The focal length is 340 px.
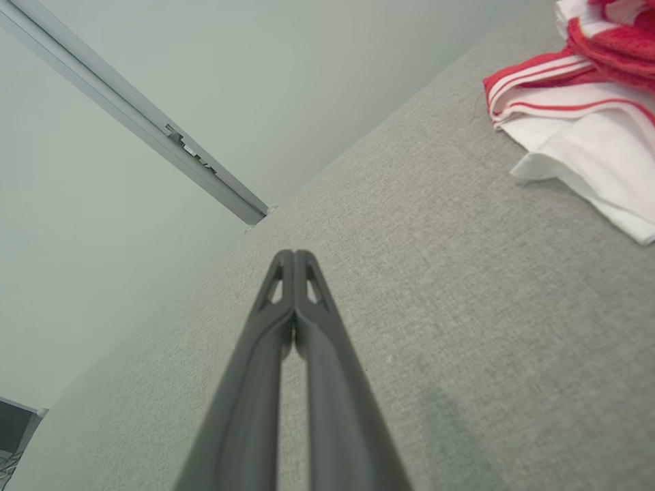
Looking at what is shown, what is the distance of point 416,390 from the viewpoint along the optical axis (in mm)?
163

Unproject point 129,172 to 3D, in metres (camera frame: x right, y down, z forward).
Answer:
(-0.383, -0.142, 0.614)

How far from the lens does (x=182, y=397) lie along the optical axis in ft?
0.897

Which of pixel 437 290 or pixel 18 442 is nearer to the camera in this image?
pixel 437 290

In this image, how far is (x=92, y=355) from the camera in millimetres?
865

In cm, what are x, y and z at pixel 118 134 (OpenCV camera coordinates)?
(-38.1, -20.3, 57.4)

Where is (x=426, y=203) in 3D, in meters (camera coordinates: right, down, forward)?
(0.066, -0.029, 0.233)

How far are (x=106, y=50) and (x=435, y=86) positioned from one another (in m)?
0.513

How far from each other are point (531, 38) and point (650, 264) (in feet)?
0.778

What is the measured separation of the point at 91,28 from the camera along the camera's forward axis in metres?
0.478

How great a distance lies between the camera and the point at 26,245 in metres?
0.649

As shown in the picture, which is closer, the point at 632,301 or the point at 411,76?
the point at 632,301

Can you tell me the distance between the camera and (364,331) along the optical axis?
7.87 inches

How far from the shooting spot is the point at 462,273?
18.5cm

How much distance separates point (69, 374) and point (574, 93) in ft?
3.977

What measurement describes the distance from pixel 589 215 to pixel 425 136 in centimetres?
15.2

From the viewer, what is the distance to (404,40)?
561mm

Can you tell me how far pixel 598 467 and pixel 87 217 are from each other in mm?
800

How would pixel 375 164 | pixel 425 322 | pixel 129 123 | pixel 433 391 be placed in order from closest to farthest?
pixel 433 391 → pixel 425 322 → pixel 375 164 → pixel 129 123

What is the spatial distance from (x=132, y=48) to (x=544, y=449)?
67.2cm

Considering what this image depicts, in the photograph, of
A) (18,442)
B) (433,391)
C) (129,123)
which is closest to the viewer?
(433,391)

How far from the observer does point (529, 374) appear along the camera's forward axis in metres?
0.140
